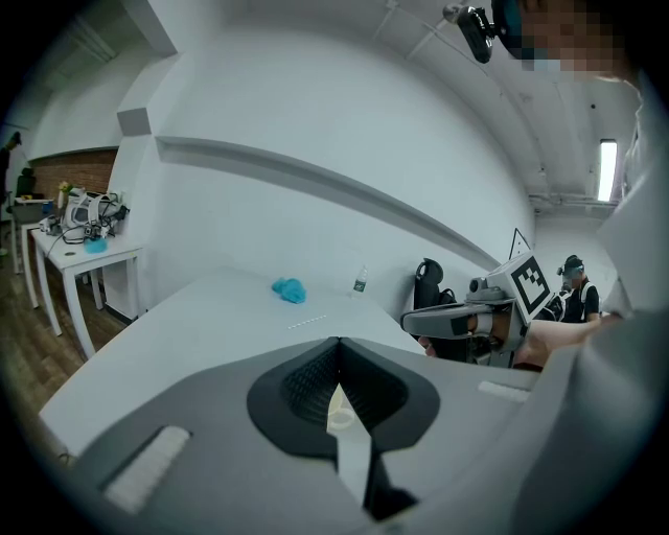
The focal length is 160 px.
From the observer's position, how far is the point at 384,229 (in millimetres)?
1216

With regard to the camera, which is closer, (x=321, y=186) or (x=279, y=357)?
(x=279, y=357)

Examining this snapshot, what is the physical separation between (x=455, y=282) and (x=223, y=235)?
2287mm

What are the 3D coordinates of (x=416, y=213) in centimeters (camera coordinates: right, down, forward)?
(66.0, -42.4, 118.6)

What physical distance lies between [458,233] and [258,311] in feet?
5.537

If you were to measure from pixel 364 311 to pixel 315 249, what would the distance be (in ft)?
1.834

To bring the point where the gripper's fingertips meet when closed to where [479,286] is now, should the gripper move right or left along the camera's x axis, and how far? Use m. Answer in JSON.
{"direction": "right", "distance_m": 0.189}

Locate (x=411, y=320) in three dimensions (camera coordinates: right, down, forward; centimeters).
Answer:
(9.0, 6.6, 17.3)

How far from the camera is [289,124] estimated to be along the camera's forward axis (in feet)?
2.499

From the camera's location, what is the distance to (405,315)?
182 millimetres

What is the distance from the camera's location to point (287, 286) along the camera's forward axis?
70.6 centimetres

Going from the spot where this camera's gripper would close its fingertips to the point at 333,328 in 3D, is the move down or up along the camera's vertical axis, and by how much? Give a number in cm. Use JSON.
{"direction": "down", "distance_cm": 19.4}

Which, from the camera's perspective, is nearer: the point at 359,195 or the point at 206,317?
the point at 206,317

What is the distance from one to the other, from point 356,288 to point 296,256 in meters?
0.481

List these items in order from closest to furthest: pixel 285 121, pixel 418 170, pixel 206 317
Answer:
pixel 206 317 → pixel 285 121 → pixel 418 170

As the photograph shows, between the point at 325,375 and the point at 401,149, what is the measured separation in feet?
4.493

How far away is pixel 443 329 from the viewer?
15.0 cm

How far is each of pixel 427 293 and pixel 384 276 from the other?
0.376 meters

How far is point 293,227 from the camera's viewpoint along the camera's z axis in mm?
1047

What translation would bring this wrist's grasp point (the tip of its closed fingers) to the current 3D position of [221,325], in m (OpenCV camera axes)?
(-0.352, 0.128, 0.283)

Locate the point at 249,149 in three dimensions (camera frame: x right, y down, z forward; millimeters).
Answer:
(-542, -718, 780)

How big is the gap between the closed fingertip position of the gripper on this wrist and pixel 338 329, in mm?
518

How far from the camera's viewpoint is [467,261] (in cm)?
157.6

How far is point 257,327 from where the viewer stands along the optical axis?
0.453 m

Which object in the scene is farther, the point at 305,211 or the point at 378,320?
the point at 305,211

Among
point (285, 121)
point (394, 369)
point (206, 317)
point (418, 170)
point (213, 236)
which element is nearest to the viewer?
point (394, 369)

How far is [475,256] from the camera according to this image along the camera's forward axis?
1.599 meters
